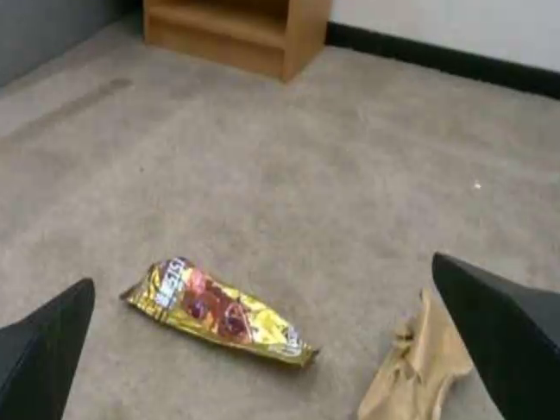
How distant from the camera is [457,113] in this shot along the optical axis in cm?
96.7

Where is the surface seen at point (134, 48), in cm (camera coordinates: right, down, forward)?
(-36.2, -29.9, 103.1)

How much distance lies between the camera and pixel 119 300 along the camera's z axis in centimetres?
43.3

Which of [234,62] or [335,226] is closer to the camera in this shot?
[335,226]

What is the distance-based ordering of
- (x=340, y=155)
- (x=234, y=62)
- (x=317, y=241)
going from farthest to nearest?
1. (x=234, y=62)
2. (x=340, y=155)
3. (x=317, y=241)

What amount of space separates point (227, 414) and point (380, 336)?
181mm

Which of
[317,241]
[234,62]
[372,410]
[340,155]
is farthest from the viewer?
[234,62]

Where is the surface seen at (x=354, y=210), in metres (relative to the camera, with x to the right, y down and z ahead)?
(0.104, 0.002, 0.632)

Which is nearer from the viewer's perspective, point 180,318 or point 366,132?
point 180,318

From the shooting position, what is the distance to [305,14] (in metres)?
1.01

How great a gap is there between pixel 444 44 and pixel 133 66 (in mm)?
779

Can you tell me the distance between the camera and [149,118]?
30.10 inches

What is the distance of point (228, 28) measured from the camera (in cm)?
99.7

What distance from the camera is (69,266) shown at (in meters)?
0.46

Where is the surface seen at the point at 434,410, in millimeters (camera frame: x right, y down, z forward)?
(123, 122, 355)

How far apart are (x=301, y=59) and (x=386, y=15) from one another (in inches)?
11.23

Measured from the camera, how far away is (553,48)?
42.44 inches

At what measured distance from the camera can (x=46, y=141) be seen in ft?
2.15

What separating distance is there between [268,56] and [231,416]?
74.2 centimetres

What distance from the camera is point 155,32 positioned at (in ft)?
3.50

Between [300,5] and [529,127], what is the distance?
51.8 cm

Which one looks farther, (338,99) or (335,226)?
(338,99)

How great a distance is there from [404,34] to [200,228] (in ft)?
2.76
